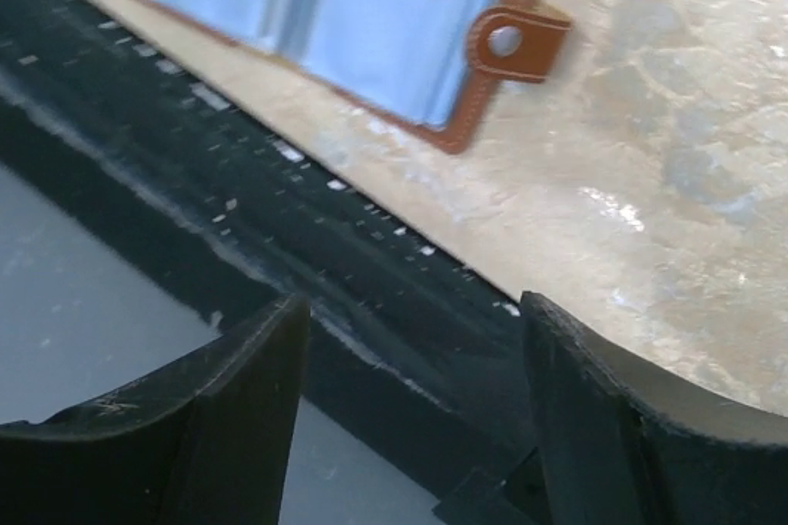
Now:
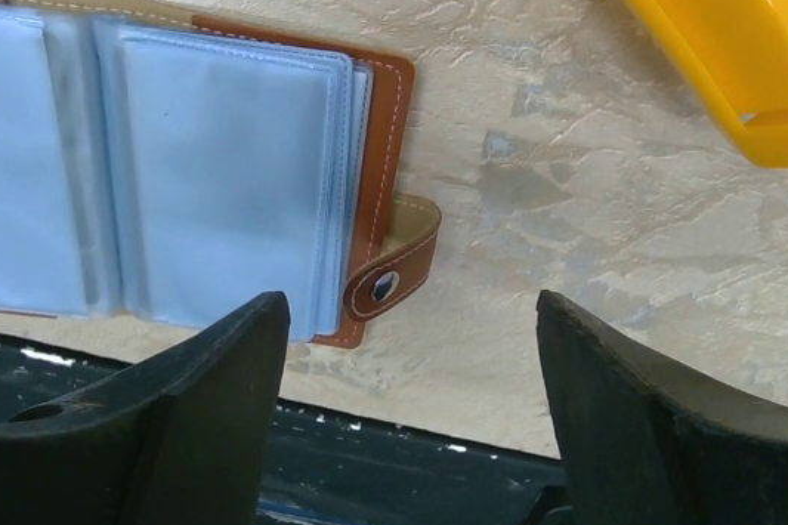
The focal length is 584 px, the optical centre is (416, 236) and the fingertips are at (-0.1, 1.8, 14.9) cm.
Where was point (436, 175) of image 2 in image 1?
out of view
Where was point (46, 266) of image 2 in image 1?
out of view
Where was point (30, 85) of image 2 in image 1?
out of view
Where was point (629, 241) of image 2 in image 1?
[747, 111]
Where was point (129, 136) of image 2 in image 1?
out of view
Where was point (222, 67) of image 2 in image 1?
out of view
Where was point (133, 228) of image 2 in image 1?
out of view
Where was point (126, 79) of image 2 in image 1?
out of view
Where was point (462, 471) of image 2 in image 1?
[509, 340]
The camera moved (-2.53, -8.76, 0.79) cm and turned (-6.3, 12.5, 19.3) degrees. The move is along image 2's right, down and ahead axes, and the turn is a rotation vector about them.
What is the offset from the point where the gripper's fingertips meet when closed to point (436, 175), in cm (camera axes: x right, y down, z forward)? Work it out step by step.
In image 1: out of view, so can't triangulate
Depth by eye ~ 17.2 cm
Right of the camera = (x - centre x) * depth / focal length = (436 - 416) * 17.2 / 584 = 0.6 cm
Down from the camera = (y - centre y) * depth / focal length = (175 - 236) * 17.2 / 584 = -1.8 cm
Offset = (right, down, depth) - fingertips = (0.6, -1.8, 17.2) - (-0.1, 1.8, 14.9) = (0.7, -3.6, 2.3) cm
Between the fingers? no
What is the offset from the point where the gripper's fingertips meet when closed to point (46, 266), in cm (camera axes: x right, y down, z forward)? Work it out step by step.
In image 1: out of view, so can't triangulate
Depth by eye ~ 17.4 cm
Right of the camera ~ -11.2 cm
Down from the camera ~ 0.9 cm
Offset = (right, down, depth) - fingertips = (-11.2, 0.9, 17.4) - (-0.1, 1.8, 14.9) = (-11.1, -0.9, 2.5) cm
Between the fingers? no
